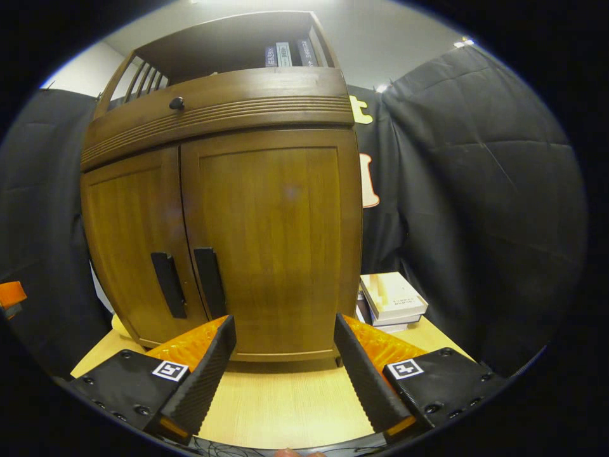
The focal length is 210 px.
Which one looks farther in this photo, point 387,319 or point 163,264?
point 387,319

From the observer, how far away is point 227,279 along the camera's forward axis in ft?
0.989

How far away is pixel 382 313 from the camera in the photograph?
0.535 m

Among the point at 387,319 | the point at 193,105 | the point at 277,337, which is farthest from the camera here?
the point at 387,319

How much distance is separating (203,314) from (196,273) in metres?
0.100

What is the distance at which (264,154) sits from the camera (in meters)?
0.261

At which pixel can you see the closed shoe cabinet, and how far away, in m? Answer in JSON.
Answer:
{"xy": [220, 209], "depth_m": 0.272}

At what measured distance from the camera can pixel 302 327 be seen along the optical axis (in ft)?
1.132

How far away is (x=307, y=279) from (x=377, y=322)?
1.329ft

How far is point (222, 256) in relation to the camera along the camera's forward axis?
0.290 meters

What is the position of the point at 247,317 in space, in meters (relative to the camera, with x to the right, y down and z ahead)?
(-0.100, 0.184, 0.326)

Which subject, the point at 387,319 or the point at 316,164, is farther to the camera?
the point at 387,319

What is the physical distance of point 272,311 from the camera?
327 millimetres

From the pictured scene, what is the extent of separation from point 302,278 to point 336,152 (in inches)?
8.78

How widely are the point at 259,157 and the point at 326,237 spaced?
164mm

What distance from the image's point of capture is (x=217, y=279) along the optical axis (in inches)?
11.25

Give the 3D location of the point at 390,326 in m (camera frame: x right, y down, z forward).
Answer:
(0.293, 0.360, 0.553)

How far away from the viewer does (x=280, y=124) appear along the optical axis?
0.252 metres
